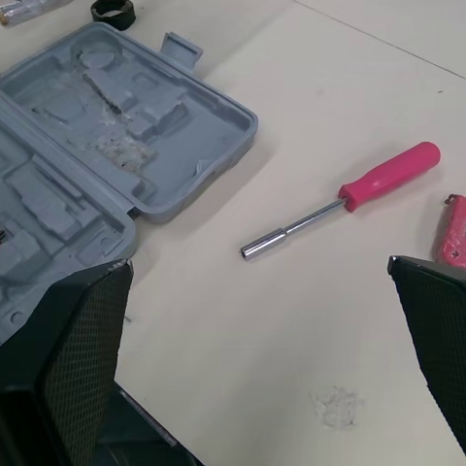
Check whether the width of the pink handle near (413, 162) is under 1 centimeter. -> No
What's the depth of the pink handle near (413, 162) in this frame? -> It's 303 millimeters away.
